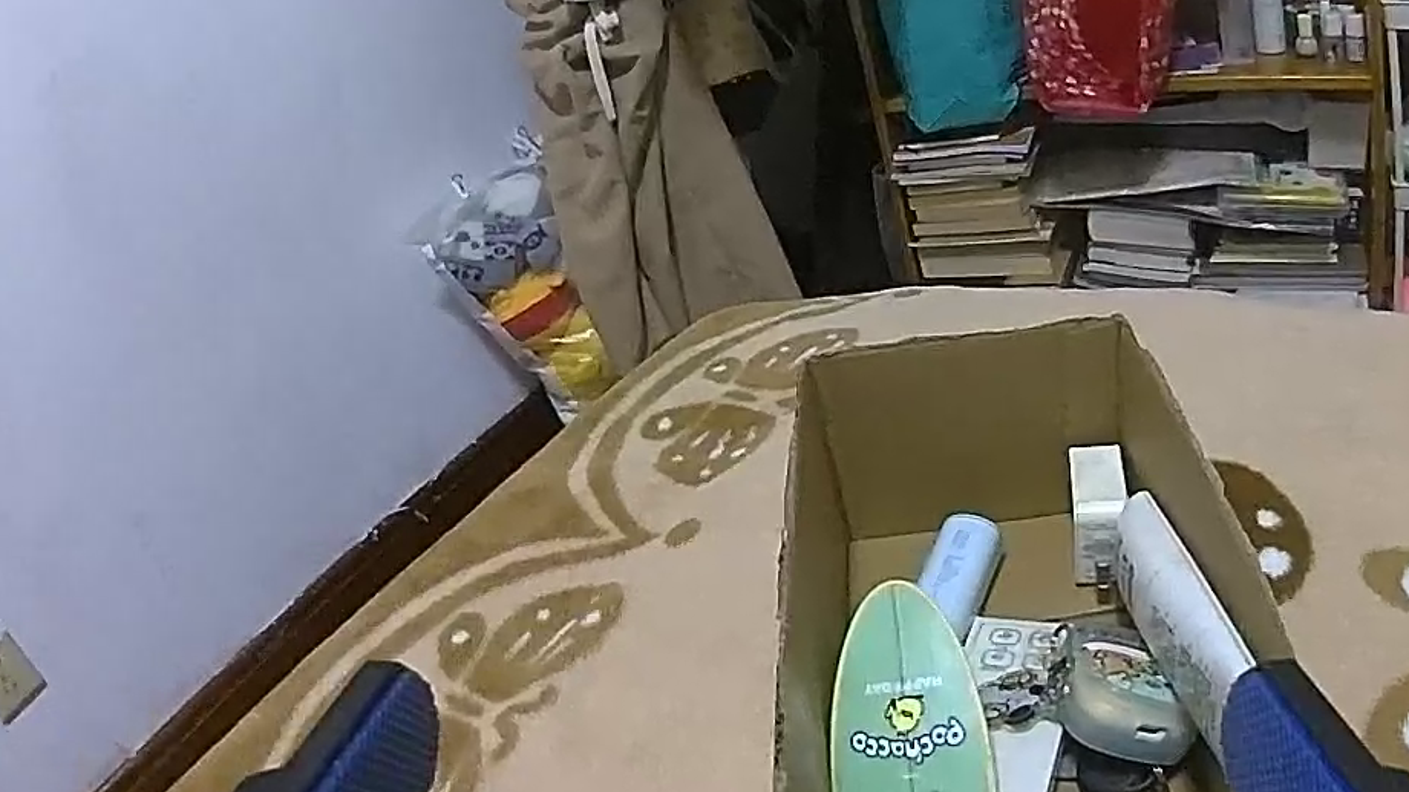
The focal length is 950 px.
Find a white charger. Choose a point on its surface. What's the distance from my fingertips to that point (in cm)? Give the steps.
Where the fingertips would meet: pixel (829, 645), depth ≈ 13.1 cm
White charger: pixel (1098, 486), depth ≈ 39.2 cm
Forward = object depth - fingertip depth = 39.2 - 13.1 = 26.1 cm
Right of the fingertips ≈ 11.4 cm
Down from the fingertips ≈ 0.3 cm
Straight-line distance = √(forward² + right² + down²) = √(26.1² + 11.4² + 0.3²) = 28.5 cm
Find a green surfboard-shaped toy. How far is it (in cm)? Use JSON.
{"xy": [910, 746], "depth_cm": 30.2}
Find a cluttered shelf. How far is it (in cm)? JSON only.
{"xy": [1279, 78], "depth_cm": 103.0}
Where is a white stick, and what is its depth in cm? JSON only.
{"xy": [1183, 601], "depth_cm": 28.7}
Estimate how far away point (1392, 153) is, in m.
0.992
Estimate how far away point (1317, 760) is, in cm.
8.2
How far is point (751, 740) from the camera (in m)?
0.377
